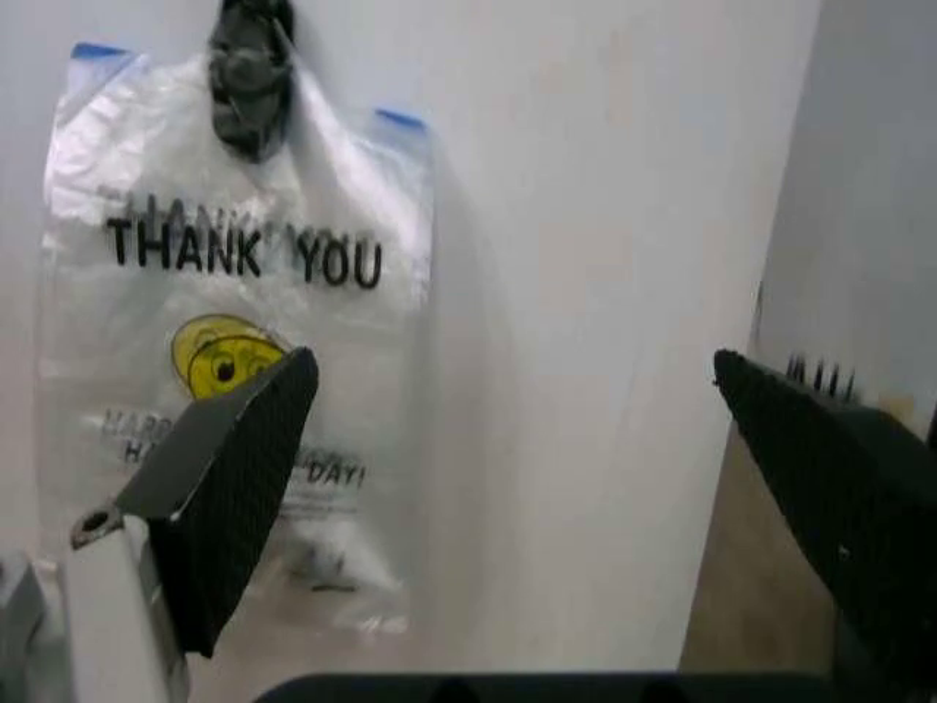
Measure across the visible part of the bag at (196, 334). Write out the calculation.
True size ≈ 32.1 cm
Opposite edges: (40, 327), (419, 345)
Size in the image = sqrt((419 - 40)^2 + (345 - 327)^2) = 379 px
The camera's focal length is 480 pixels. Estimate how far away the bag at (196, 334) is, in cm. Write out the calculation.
Distance from the camera = focal length * true size / size in the image = 480 * 32.1 / 379 = 40.7 cm
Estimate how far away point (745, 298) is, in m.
0.482
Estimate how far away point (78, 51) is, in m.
0.406
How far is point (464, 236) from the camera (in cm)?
45.7
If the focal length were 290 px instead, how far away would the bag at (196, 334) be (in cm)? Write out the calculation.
Distance from the camera = focal length * true size / size in the image = 290 * 32.1 / 379 = 24.6 cm
